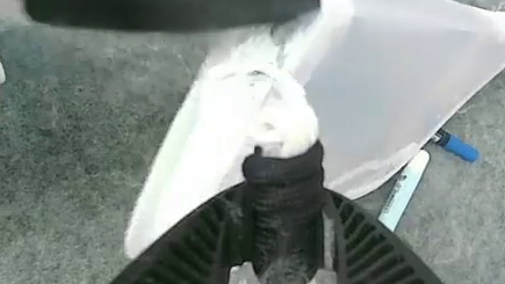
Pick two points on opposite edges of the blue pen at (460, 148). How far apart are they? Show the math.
True size ≈ 3.5 cm
Endpoints: (437, 134), (478, 159)
Size in pixels = √((478 - 437)² + (159 - 134)²) = 48 px
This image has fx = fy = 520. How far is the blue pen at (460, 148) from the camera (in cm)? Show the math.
Distance from the camera = focal length · true size / size in pixels = 520 · 3.5 / 48 = 37.9 cm
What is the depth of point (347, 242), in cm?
11.4
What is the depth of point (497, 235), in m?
0.359
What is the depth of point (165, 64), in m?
0.305
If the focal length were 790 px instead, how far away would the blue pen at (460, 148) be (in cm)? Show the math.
Distance from the camera = focal length · true size / size in pixels = 790 · 3.5 / 48 = 57.6 cm
